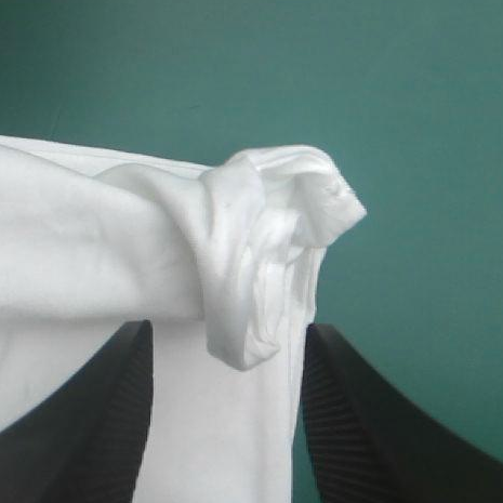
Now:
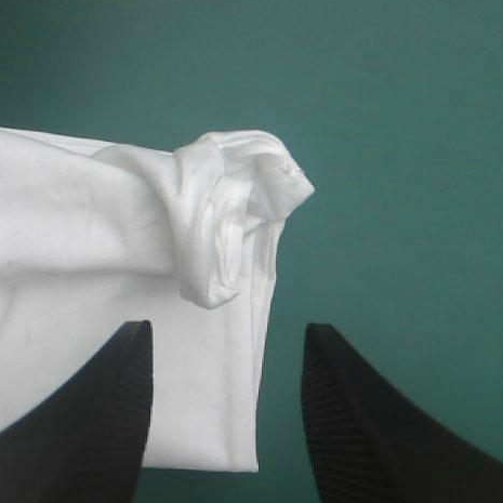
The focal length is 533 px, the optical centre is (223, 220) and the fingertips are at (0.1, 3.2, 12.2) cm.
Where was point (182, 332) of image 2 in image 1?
[207, 380]
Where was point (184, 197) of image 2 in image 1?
[216, 241]
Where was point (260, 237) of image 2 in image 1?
[299, 266]
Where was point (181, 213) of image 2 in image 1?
[212, 262]
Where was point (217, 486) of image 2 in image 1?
out of view
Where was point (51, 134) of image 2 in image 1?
[50, 143]
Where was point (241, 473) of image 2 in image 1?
out of view
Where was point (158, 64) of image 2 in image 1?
[178, 58]
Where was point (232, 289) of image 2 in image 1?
[270, 344]
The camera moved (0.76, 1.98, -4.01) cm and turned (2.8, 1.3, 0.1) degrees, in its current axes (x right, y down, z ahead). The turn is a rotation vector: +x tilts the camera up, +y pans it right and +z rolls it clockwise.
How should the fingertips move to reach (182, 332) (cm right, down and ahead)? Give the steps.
Match in image 1: (207, 380)
Lens distortion: small
Corrected for the turn = (207, 380) rotated by (-2.8, -1.3, -0.1) degrees = (195, 409)
Disparity in y = 409 − 332 = 77 px
Pixels from centre = 409 − 220 = 189 px
Depth = (focal length × move down − pixels from centre × move ahead) ÷ disparity = (533 × 1.98 − 189 × (-4.01)) ÷ 77 = (1055.34 − (-757.89)) ÷ 77 = 1813.23 ÷ 77 = 23.5 cm
Right of the camera = (x − centre x) × depth ÷ focal length = (182 − 223) × 23.5 ÷ 533 = -1.8 cm
Down from the camera = (y − centre y) × depth ÷ focal length = (332 − 220) × 23.5 ÷ 533 = 4.9 cm
Offset = (right, down, depth) − fingertips = (-1.8, 4.9, 23.5) − (0.1, 3.2, 12.2) = (-1.9, 1.7, 11.3) cm
Between the fingers? no
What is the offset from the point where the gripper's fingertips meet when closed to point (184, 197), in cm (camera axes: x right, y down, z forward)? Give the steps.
Match in image 1: (216, 241)
Lens distortion: small
Corrected for the turn = (216, 241) rotated by (-2.8, -1.3, -0.1) degrees = (204, 267)
Disparity in y = 267 − 197 = 70 px
Pixels from centre = 267 − 220 = 47 px
Depth = (focal length × move down − pixels from centre × move ahead) ÷ disparity = (533 × 1.98 − 47 × (-4.01)) ÷ 70 = (1055.34 − (-188.47)) ÷ 70 = 1243.81 ÷ 70 = 17.8 cm
Right of the camera = (x − centre x) × depth ÷ focal length = (184 − 223) × 17.8 ÷ 533 = -1.3 cm
Down from the camera = (y − centre y) × depth ÷ focal length = (197 − 220) × 17.8 ÷ 533 = -0.8 cm
Offset = (right, down, depth) − fingertips = (-1.3, -0.8, 17.8) − (0.1, 3.2, 12.2) = (-1.4, -4.0, 5.6) cm
Between the fingers? no
